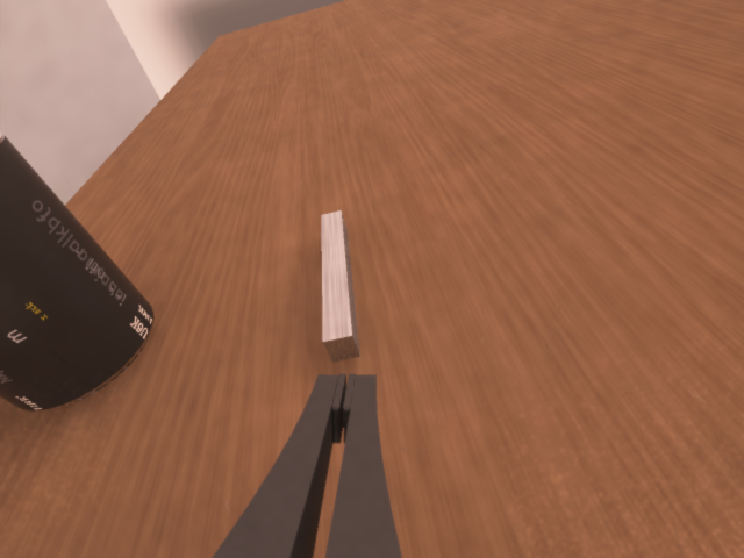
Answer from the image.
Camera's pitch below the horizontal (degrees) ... 41°
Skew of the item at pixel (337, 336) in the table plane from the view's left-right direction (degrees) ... 84°
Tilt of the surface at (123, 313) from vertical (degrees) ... 0°
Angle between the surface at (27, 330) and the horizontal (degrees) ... 90°
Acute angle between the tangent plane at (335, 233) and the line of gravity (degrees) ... 90°
